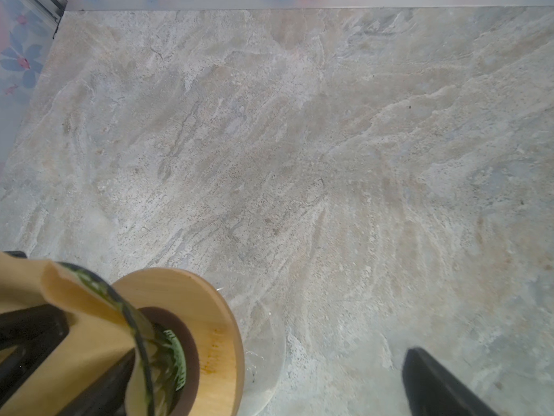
Q1. Range to the point at column 122, row 174?
A) 1352 mm
B) 841 mm
C) 325 mm
D) 523 mm
A1. C)

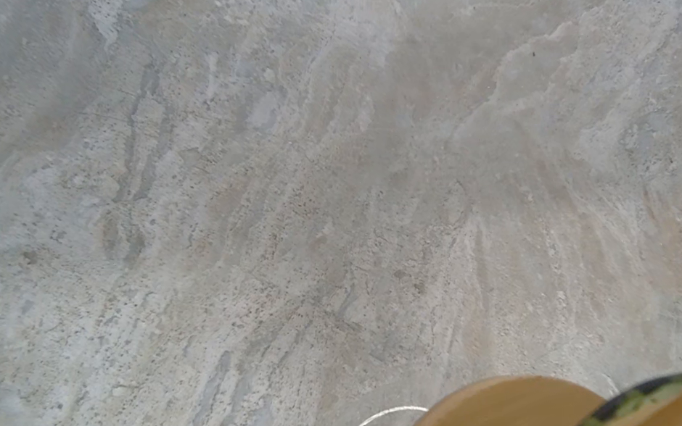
Q2. Range to the point at column 542, row 120?
A) 312 mm
B) 98 mm
C) 175 mm
D) 556 mm
A2. A)

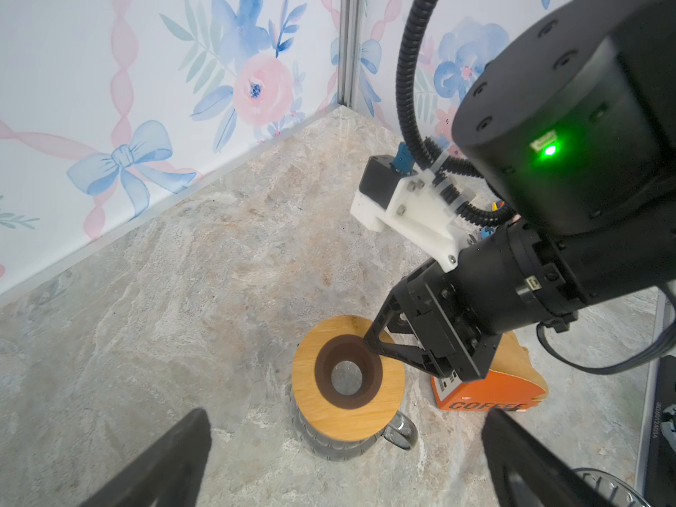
Q3. Range to the point at column 276, row 42?
A) 247 mm
B) 543 mm
C) 113 mm
A3. B)

